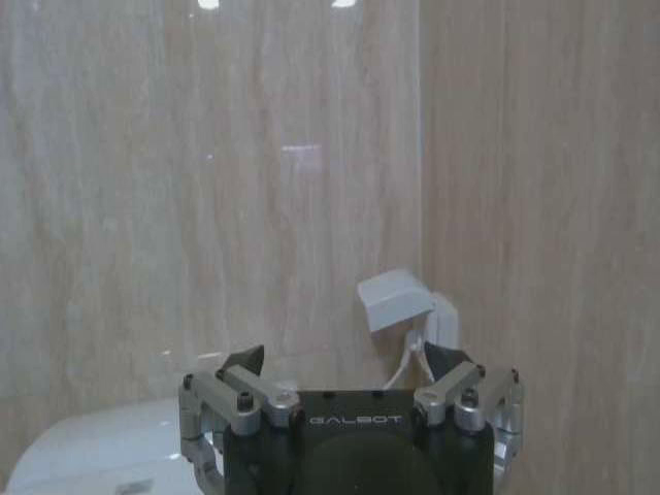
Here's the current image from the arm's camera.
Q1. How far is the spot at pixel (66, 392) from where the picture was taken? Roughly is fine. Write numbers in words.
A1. Six hundred fourteen millimetres

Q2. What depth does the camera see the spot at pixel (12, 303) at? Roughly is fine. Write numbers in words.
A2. Five hundred eighty-four millimetres

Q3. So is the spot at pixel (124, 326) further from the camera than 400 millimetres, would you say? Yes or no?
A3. Yes

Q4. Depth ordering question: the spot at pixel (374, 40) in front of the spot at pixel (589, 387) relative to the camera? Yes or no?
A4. No

